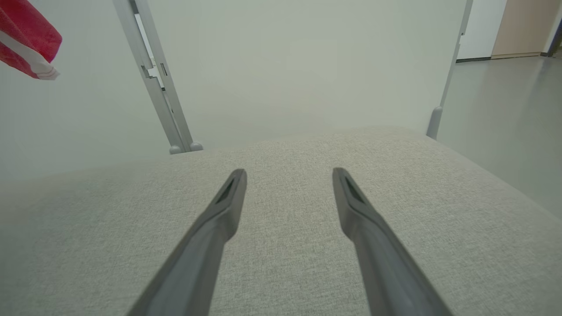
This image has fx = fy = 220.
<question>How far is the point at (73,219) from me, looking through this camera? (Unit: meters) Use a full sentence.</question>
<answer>Relative to the camera, the point at (73,219) sits at a depth of 0.271 m.</answer>
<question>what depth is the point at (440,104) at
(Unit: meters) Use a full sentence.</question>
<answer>From the lens, the point at (440,104) is about 0.822 m away.</answer>
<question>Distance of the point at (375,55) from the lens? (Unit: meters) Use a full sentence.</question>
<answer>The depth at the point at (375,55) is 0.699 m.</answer>
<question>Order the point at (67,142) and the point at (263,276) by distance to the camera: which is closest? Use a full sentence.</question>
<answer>Depth-wise, of the point at (67,142) and the point at (263,276), the nearer is the point at (263,276).</answer>
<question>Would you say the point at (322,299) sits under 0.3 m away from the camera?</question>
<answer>yep</answer>
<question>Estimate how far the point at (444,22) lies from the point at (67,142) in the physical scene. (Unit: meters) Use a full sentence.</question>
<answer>As the crow flies, the point at (67,142) to the point at (444,22) is 1.283 m.</answer>
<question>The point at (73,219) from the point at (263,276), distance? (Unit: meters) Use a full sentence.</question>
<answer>The 3D distance between the point at (73,219) and the point at (263,276) comes to 0.267 m.</answer>
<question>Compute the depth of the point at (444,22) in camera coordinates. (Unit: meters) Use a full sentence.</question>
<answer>The point at (444,22) lies at roughly 0.676 m from the camera.</answer>
